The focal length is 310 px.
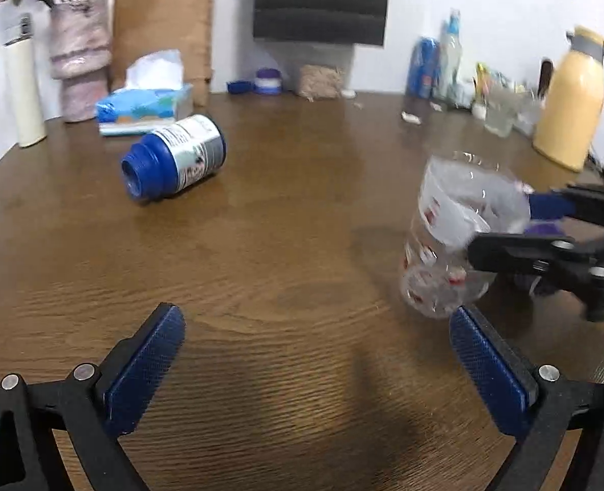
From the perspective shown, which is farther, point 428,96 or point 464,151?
point 428,96

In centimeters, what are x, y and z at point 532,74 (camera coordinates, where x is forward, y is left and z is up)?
(77.1, -83.0, 59.4)

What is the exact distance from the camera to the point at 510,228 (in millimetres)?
145

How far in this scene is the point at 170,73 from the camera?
1.308ft

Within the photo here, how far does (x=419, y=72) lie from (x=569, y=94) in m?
0.391

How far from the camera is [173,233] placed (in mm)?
244

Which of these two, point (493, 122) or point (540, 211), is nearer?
point (540, 211)

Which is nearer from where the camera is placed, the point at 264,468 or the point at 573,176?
the point at 264,468

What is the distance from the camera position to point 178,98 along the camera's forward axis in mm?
389

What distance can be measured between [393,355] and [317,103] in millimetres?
512

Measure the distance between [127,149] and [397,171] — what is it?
1.169 ft

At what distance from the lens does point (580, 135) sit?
42.1 centimetres

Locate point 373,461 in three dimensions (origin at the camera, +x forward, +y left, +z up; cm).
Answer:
(12.6, -3.3, -10.8)

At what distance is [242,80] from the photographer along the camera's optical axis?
598mm

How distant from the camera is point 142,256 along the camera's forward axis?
0.726 ft

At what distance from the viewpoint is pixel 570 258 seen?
0.302 feet

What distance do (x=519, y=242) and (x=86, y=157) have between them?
46.6cm

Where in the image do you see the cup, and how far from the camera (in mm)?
(458, 242), 148 mm
